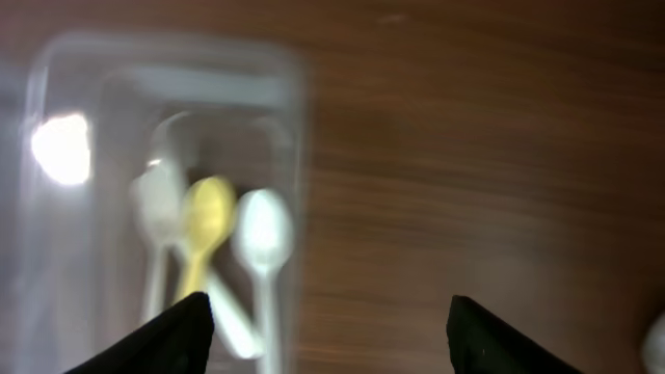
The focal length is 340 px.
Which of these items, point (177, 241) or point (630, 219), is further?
point (630, 219)

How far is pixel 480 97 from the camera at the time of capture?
0.276 metres

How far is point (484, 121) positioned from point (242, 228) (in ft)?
0.694

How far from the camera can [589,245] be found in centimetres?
27.8

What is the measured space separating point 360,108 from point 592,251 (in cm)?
22.7

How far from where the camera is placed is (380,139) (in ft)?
0.891

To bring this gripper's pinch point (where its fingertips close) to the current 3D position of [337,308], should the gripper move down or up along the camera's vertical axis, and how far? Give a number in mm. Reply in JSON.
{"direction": "down", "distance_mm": 63}

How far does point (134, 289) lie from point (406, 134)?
248 mm

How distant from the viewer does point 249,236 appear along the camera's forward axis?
0.251m

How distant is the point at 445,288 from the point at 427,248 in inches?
1.39

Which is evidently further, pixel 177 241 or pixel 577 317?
pixel 577 317

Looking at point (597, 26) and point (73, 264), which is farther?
point (597, 26)

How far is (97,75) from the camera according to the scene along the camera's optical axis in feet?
0.860

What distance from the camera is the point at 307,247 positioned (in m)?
0.268

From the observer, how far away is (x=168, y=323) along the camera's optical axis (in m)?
0.072

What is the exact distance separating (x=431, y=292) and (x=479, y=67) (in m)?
0.189

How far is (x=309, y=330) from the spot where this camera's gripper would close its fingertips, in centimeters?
19.1

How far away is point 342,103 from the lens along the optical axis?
0.271 m

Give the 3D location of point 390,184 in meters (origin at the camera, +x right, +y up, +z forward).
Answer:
(0.049, 0.001, 0.272)

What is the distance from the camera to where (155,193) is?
0.808 ft

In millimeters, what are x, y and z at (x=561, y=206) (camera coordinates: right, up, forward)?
(193, -17, 277)

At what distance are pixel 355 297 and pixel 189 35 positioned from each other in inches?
9.72

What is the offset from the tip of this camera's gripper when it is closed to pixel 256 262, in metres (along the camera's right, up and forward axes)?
(-0.056, -0.023, 0.162)

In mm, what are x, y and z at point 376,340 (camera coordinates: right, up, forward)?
(38, -124, 269)

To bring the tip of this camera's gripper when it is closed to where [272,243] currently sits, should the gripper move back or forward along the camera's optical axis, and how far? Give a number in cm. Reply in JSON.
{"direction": "forward", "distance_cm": 15.6}
